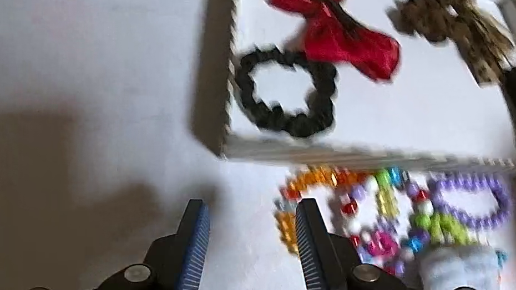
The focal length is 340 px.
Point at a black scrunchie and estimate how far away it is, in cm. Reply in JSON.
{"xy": [267, 118], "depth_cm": 19.3}
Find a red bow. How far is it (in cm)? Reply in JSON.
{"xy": [335, 38], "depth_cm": 21.2}
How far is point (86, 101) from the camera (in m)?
0.19
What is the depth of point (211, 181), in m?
0.18
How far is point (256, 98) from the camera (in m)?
0.20
